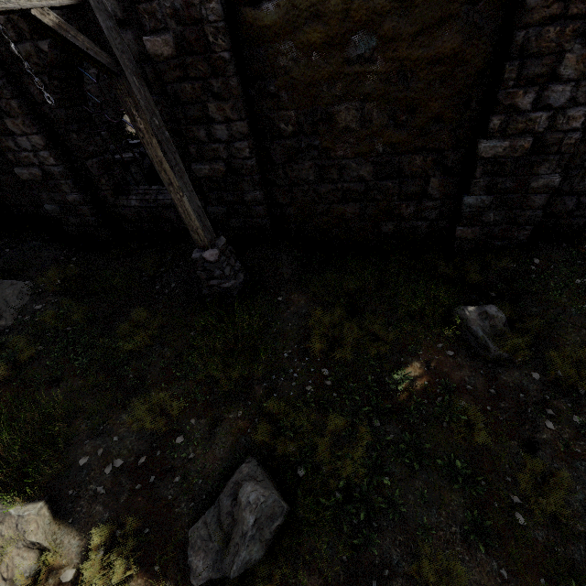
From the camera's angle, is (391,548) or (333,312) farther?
(333,312)

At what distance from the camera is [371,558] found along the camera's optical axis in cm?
343

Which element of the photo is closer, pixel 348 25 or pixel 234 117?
pixel 348 25

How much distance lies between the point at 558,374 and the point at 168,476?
5980mm

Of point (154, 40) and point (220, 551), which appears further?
point (154, 40)

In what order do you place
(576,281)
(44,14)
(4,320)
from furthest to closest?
(4,320)
(576,281)
(44,14)

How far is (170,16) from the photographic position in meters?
4.40

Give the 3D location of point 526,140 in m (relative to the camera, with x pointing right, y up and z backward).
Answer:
(3.66, 2.40, -4.61)

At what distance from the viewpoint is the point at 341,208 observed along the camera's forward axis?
6.45m

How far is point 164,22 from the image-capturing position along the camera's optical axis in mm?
4473

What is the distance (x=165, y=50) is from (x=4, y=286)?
19.4 ft

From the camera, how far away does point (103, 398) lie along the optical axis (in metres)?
4.58

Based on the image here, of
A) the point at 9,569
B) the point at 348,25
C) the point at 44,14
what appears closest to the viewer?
the point at 44,14

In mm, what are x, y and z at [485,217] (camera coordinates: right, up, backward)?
(3713, 1455, -5645)

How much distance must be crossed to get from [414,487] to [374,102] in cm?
586

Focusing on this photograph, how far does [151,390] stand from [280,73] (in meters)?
5.81

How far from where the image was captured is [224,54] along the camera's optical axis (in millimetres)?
4617

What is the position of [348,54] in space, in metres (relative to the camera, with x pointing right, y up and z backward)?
(0.87, 3.73, -4.58)

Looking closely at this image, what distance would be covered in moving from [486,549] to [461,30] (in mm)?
6707

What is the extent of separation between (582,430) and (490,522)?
6.50 ft

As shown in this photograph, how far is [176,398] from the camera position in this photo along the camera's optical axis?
4.94 m

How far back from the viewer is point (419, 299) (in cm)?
554

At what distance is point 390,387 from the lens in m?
4.75
